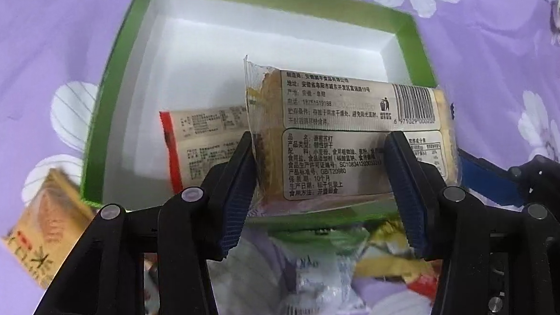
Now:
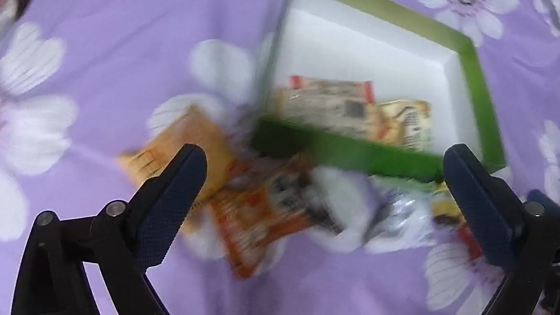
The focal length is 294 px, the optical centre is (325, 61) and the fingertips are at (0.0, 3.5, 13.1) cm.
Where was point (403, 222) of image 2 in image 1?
[316, 298]
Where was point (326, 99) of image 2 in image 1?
[203, 140]
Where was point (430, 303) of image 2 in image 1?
out of view
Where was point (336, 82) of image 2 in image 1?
[219, 111]
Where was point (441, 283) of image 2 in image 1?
out of view
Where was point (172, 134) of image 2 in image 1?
[32, 213]
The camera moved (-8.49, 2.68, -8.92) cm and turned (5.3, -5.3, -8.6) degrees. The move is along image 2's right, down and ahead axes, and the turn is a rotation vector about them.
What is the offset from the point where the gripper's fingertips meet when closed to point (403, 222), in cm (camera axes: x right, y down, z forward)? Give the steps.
Match in image 1: (316, 298)
Lens distortion: too large to triangulate
Depth ≈ 21.9 cm
Right of the camera ≈ 6.6 cm
Down from the camera ≈ 13.8 cm
Offset = (right, down, depth) − fingertips = (6.6, 13.8, 21.9) − (0.0, 3.5, 13.1) = (6.6, 10.3, 8.8) cm
Between the fingers? no
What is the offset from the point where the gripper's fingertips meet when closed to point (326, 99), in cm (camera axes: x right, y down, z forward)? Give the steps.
Match in image 1: (203, 140)
Lens distortion: too large to triangulate
Depth ≈ 27.7 cm
Right of the camera = (x − centre x) × depth ÷ focal length = (326 − 325) × 27.7 ÷ 294 = 0.1 cm
Down from the camera = (y − centre y) × depth ÷ focal length = (99 − 61) × 27.7 ÷ 294 = 3.6 cm
Offset = (right, down, depth) − fingertips = (0.1, 3.6, 27.7) − (0.0, 3.5, 13.1) = (0.1, 0.1, 14.6) cm
Between the fingers? no
